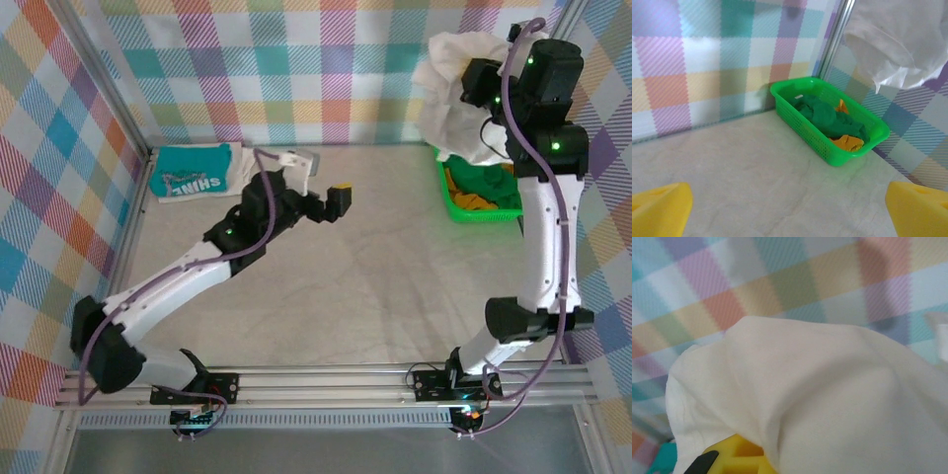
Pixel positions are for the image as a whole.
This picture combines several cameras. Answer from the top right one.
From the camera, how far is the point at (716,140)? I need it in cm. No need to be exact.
55 centimetres.
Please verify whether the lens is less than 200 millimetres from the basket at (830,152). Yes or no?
No.
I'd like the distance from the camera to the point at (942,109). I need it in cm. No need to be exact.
54 centimetres.
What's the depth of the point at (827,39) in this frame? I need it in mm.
728 millimetres.
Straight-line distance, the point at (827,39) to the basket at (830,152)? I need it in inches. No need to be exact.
17 inches.
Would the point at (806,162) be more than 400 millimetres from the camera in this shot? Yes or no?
Yes.
